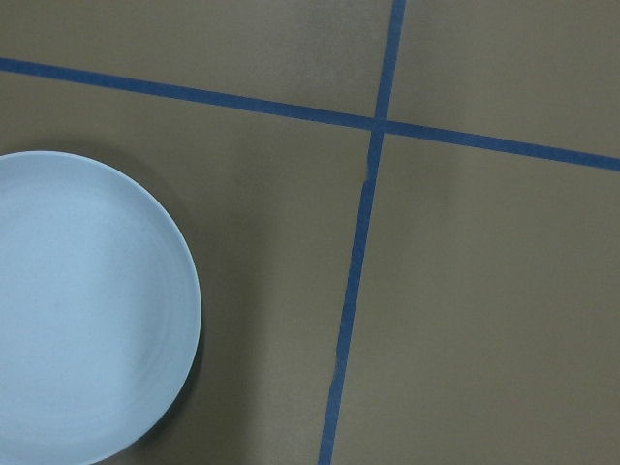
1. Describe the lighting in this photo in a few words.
Dim, soft and fairly even.
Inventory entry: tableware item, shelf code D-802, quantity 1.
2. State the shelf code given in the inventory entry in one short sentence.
The shelf code is D-802.
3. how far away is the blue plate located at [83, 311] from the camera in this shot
approx. 342 mm
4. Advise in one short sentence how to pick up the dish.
Grip it by the rim and keep it level as you lift.
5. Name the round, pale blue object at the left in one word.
Plate
